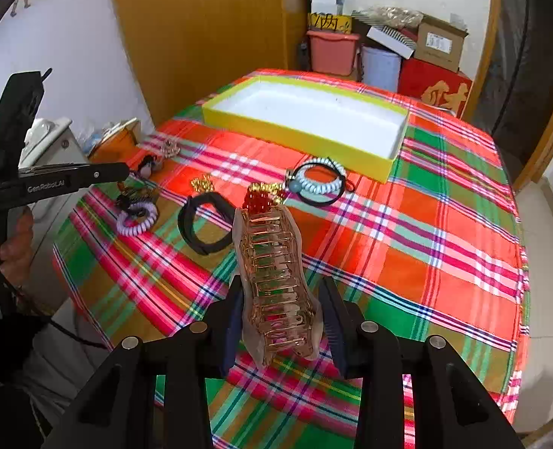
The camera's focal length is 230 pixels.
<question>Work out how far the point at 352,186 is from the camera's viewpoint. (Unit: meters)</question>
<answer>0.23 meters, roughly.</answer>
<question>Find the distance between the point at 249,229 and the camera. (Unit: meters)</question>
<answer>Roughly 0.12 meters from the viewpoint.</answer>
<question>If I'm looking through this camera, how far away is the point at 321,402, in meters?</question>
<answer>The point at 321,402 sits about 0.12 meters away.</answer>
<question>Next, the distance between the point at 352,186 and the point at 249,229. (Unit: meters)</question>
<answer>That's roughly 0.15 meters.</answer>
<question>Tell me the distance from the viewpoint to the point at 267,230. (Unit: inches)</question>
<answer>It's roughly 5 inches from the lens.</answer>
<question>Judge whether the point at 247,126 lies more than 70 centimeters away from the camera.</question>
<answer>no</answer>
